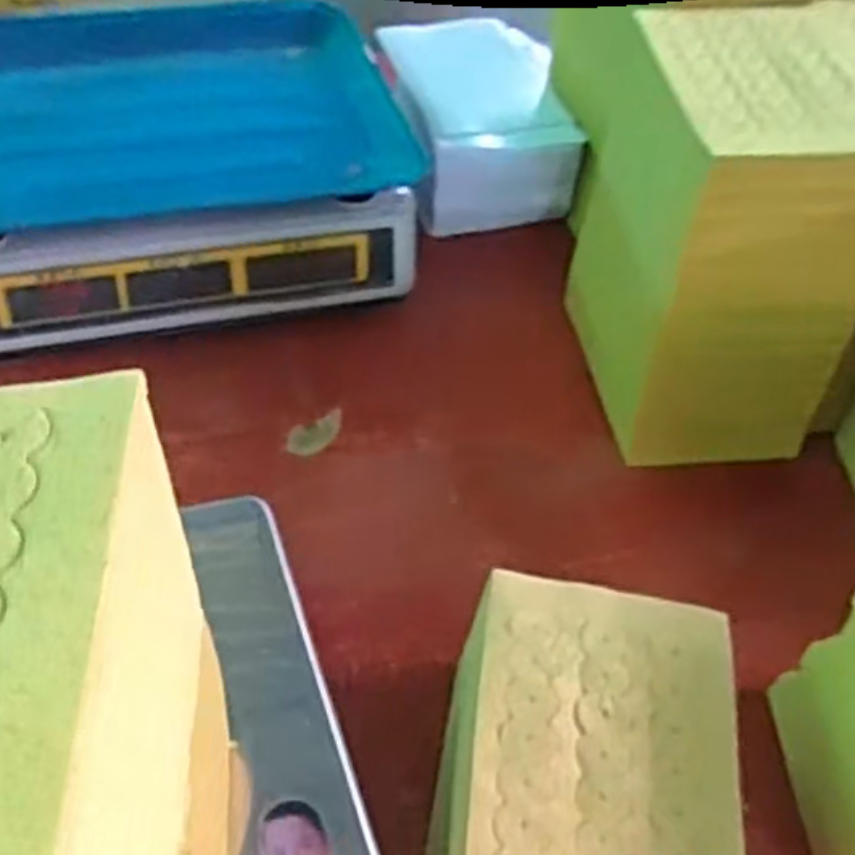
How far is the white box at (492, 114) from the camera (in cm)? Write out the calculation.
Edges: (459, 19), (512, 228)
Actual span ≈ 17.2 cm
Span in the image = sqrt((512 - 459)^2 + (228 - 19)^2) = 216 px
Focal length ≈ 980 px
Distance from the camera = focal length * actual span / span in the image = 980 * 17.2 / 216 = 78.0 cm
